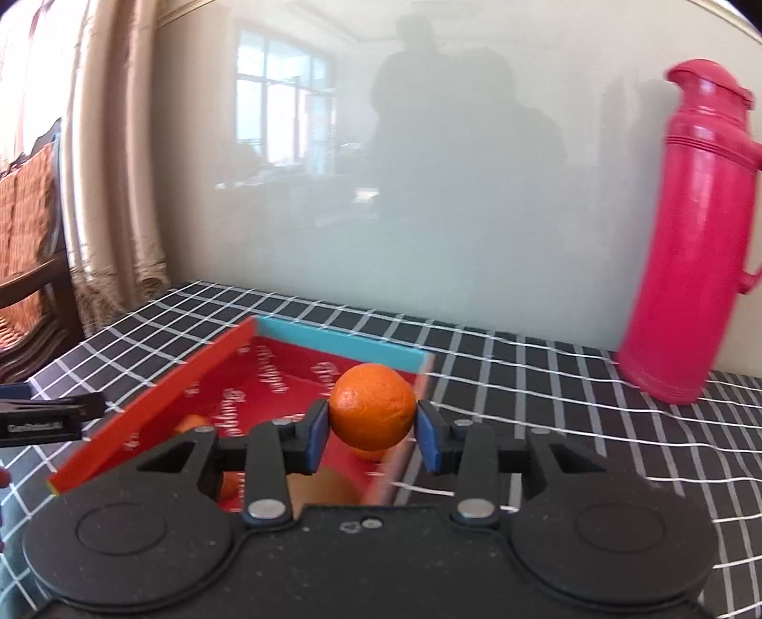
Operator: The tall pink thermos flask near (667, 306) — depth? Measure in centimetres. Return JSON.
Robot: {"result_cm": 27.6}
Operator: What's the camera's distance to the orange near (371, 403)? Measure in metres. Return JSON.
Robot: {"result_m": 0.118}
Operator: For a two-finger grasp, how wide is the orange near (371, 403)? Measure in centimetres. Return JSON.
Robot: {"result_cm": 3.0}
